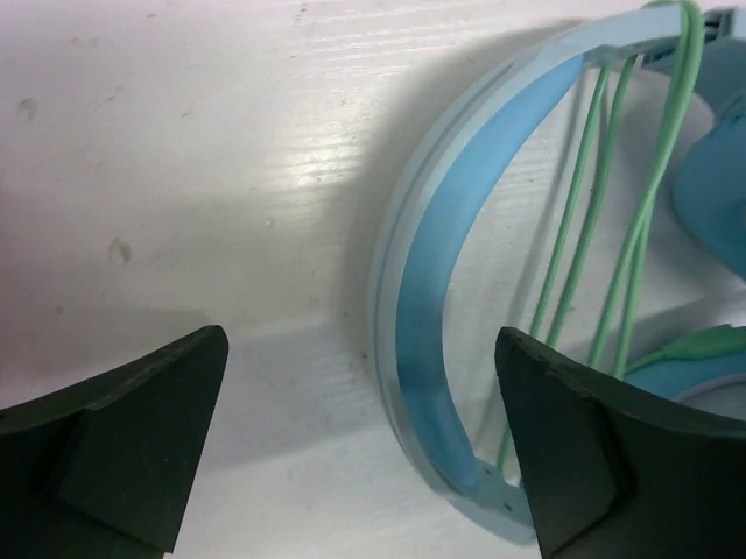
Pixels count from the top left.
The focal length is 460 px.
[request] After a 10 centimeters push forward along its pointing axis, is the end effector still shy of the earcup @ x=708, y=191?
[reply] No.
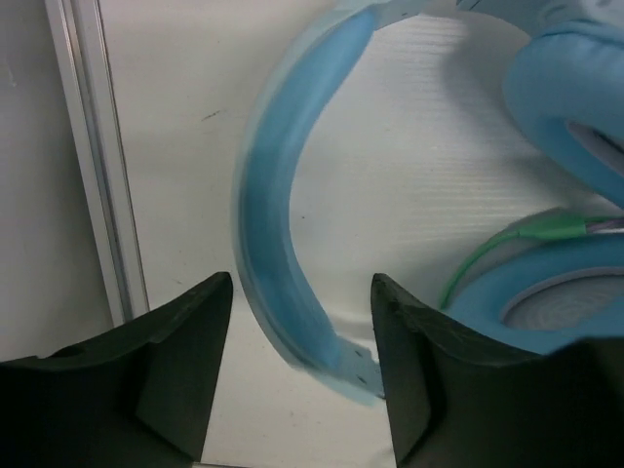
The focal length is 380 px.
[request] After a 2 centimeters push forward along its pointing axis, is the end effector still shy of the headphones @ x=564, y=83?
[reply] Yes.
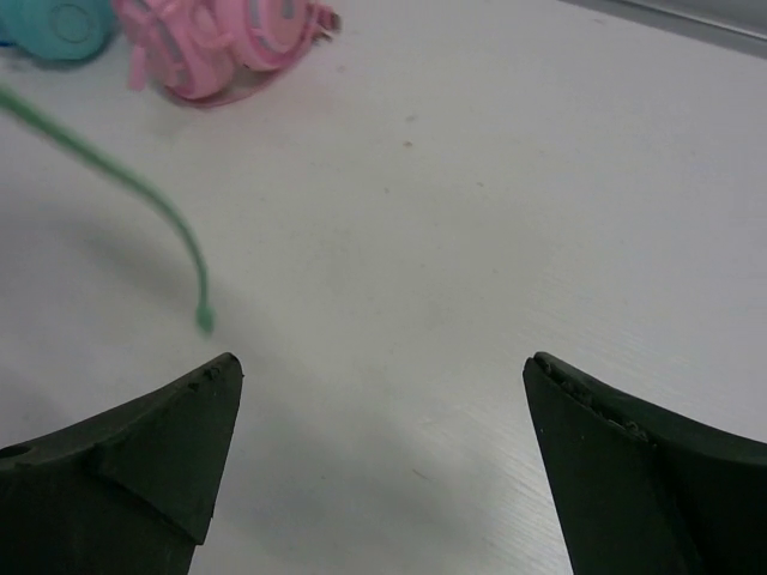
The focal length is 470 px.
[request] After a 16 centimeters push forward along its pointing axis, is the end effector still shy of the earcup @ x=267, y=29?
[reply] Yes.
